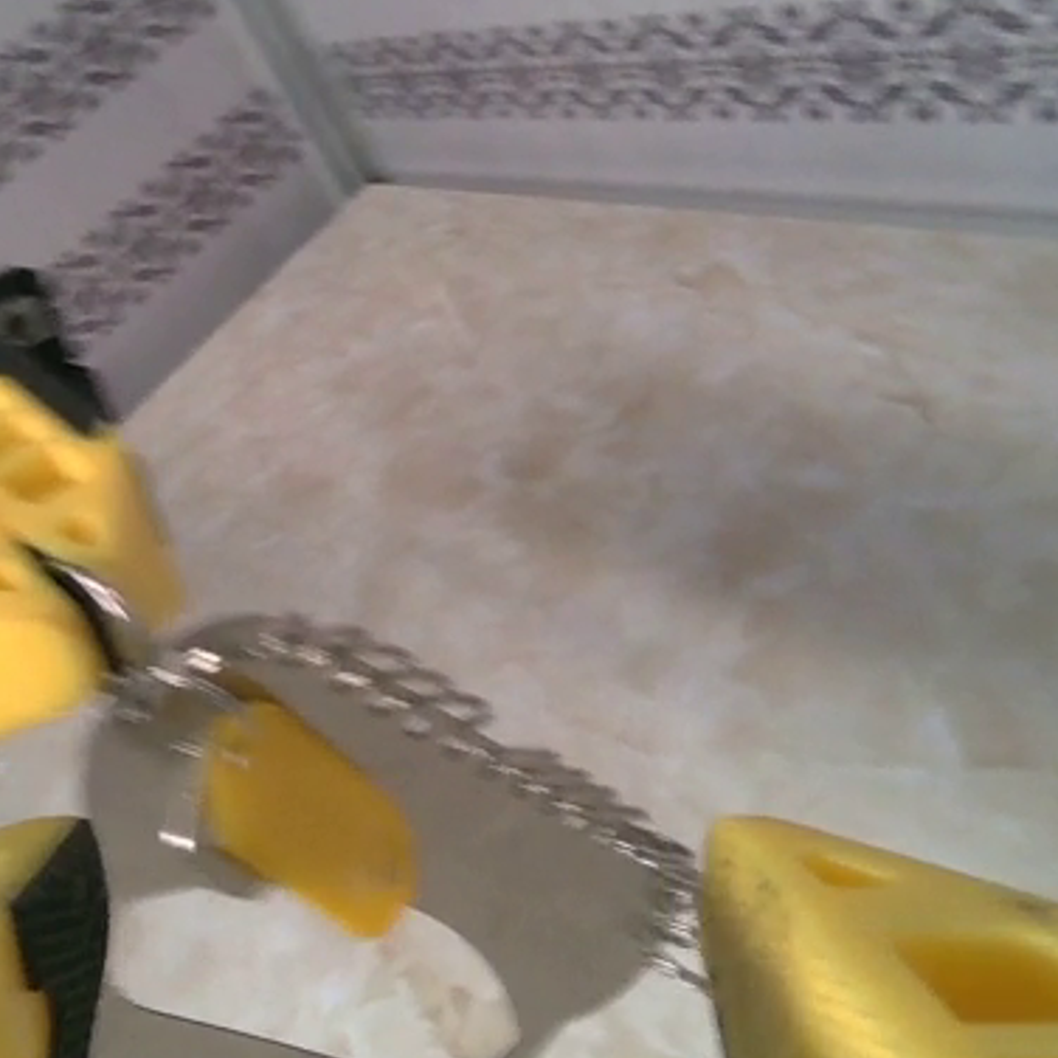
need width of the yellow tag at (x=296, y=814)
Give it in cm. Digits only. 2.1
